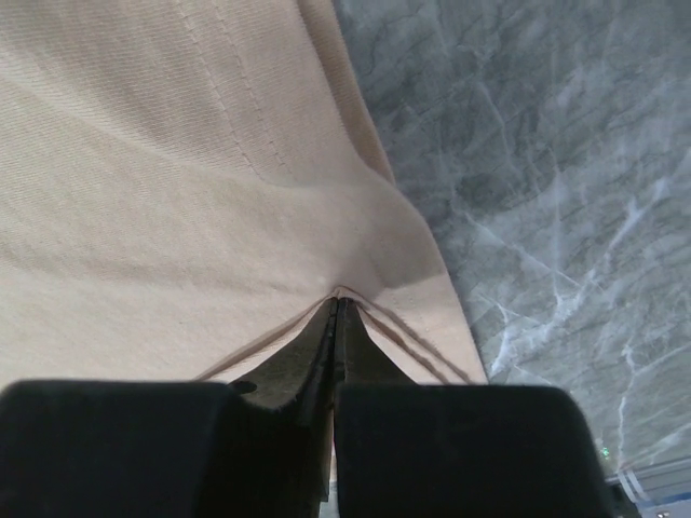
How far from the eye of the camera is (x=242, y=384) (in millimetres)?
77

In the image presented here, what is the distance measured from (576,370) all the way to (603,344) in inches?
0.79

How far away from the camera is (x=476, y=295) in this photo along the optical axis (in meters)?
0.154

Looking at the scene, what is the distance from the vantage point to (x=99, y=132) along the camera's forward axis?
4.14 inches

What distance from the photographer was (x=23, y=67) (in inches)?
3.23

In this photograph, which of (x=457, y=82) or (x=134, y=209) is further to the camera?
(x=134, y=209)

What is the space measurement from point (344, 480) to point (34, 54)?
0.318 ft

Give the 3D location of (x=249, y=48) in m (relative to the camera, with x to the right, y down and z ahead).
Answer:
(-0.022, -0.044, 0.089)

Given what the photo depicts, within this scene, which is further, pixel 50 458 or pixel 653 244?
pixel 653 244

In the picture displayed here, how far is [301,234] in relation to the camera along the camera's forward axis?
0.130 meters

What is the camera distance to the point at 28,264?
13.5 cm

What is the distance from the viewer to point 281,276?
5.60 inches

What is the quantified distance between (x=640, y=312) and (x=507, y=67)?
0.395 feet

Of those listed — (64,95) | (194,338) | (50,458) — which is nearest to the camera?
(50,458)

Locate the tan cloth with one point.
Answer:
[163, 162]

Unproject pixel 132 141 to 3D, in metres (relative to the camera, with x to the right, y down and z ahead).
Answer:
(-0.050, -0.026, 0.094)

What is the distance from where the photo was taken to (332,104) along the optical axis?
10.0 cm

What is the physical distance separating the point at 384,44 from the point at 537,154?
51 mm
